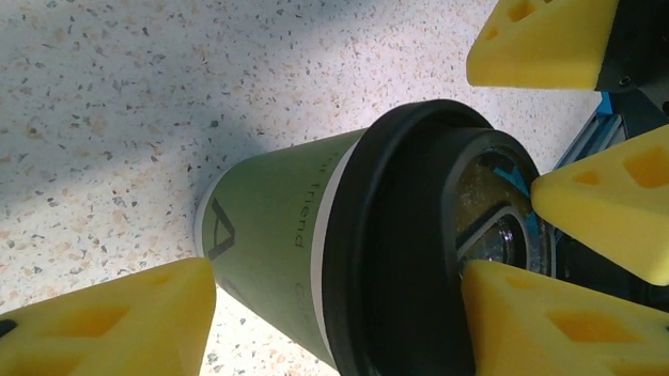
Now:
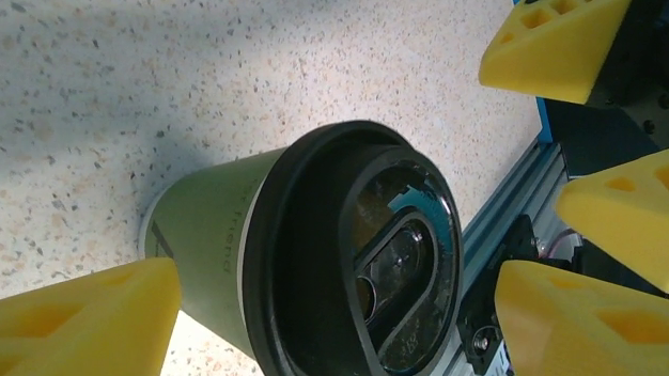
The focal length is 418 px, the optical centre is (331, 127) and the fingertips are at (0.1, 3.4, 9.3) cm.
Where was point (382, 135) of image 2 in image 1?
[466, 116]
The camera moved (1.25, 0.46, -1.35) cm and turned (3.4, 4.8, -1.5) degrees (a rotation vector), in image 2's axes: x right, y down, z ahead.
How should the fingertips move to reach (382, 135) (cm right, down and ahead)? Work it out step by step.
In image 1: (466, 116)
Lens distortion: small
Without the rotation = (466, 116) rotated by (-3.4, -4.8, 1.5) degrees = (428, 144)
Disparity in x = 428 - 382 = 46 px
Pixels from centre = 428 - 331 = 97 px
Depth = (focal length * move right - pixels from centre * move ahead) / disparity = (418 * 1.25 - 97 * (-1.35)) / 46 = (522.5 - (-130.95)) / 46 = 653.45 / 46 = 14.2 cm
Right of the camera = (x - centre x) * depth / focal length = (382 - 331) * 14.2 / 418 = 1.7 cm
Down from the camera = (y - centre y) * depth / focal length = (135 - 127) * 14.2 / 418 = 0.3 cm
Offset = (right, down, depth) - fingertips = (1.7, 0.3, 14.2) - (0.1, 3.4, 9.3) = (1.6, -3.1, 4.9) cm
Is that point where the fingertips would close? no
